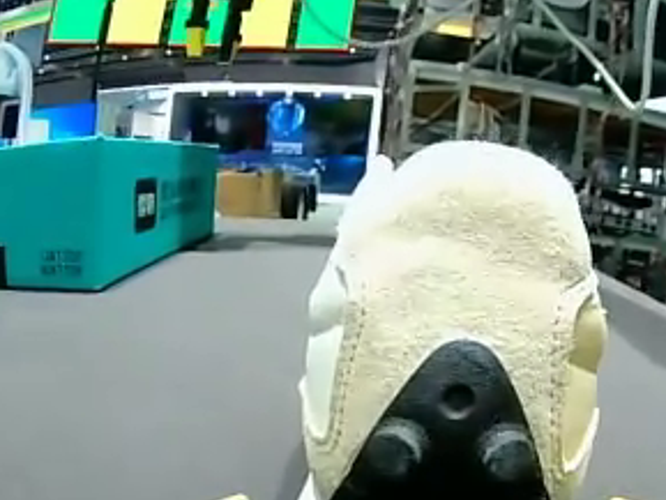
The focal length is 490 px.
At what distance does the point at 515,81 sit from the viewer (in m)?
2.200

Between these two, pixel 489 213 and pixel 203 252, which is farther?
pixel 203 252

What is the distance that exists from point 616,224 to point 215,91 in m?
4.502

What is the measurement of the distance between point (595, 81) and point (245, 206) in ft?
8.162

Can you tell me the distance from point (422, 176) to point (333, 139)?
5474 millimetres

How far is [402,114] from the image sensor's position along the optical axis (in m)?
2.399

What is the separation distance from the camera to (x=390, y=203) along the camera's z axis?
9.1cm

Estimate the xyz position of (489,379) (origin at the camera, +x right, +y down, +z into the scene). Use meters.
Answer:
(0.026, 0.021, 0.076)

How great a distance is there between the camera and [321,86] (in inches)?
211.88

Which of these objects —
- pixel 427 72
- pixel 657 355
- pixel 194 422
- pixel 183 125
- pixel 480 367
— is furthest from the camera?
pixel 183 125

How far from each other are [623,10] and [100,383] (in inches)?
109.50

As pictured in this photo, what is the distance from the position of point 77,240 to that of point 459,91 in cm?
216.0

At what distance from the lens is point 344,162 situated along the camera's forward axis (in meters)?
5.464

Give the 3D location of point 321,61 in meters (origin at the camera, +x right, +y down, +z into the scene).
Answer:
(-0.225, -2.195, 5.410)

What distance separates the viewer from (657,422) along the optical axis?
0.208m

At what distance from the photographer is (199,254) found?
609 millimetres

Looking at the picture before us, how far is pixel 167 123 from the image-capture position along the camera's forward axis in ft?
17.616

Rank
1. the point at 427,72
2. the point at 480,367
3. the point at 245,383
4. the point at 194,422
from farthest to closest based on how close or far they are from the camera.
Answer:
the point at 427,72 → the point at 245,383 → the point at 194,422 → the point at 480,367

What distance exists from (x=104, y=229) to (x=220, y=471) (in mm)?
324

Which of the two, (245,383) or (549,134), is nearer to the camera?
(245,383)

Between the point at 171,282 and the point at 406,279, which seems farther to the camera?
the point at 171,282

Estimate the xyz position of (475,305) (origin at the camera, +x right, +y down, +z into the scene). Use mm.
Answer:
(25, 10, 82)

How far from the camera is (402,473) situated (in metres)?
0.075
